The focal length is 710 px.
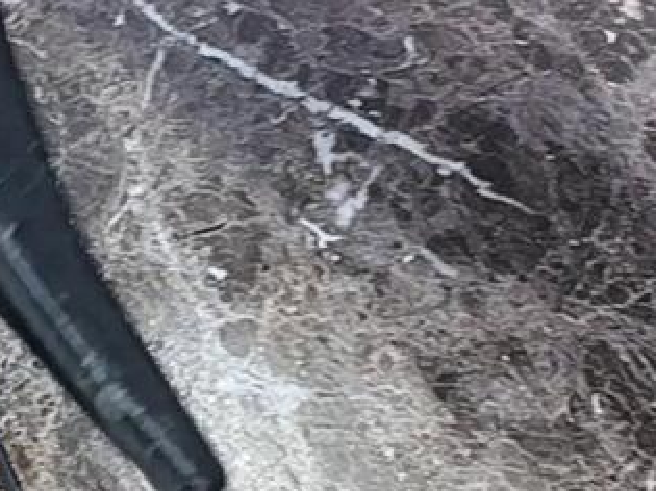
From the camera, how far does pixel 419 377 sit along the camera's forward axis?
243mm

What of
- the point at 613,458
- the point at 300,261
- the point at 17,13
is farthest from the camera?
the point at 17,13

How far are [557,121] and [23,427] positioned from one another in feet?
0.863

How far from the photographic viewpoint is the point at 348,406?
25.0 cm

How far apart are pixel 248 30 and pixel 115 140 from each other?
0.083 metres

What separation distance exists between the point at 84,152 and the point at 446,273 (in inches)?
7.48

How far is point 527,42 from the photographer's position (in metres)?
0.266

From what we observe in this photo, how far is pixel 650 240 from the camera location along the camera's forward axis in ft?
0.747

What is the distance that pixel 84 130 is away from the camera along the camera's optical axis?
34.1 cm

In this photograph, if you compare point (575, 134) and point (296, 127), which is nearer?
point (575, 134)

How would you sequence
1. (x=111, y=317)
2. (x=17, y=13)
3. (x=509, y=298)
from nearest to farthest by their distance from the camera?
(x=111, y=317) → (x=509, y=298) → (x=17, y=13)

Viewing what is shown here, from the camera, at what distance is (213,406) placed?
26.9cm

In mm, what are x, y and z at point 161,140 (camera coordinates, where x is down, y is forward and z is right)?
(-49, 319, -75)

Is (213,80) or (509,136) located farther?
(213,80)

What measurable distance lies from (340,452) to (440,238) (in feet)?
0.276

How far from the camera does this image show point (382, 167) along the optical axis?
27.3 centimetres

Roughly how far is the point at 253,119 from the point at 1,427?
18.6 centimetres

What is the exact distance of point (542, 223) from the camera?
0.800 feet

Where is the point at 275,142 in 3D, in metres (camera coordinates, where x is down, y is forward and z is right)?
(-0.043, 0.295, -0.021)

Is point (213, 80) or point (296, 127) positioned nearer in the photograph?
point (296, 127)

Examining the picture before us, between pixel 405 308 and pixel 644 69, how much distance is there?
127mm

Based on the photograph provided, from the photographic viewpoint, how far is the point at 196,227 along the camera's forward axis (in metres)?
0.296

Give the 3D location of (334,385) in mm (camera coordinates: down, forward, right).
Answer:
(50, 254, 3)
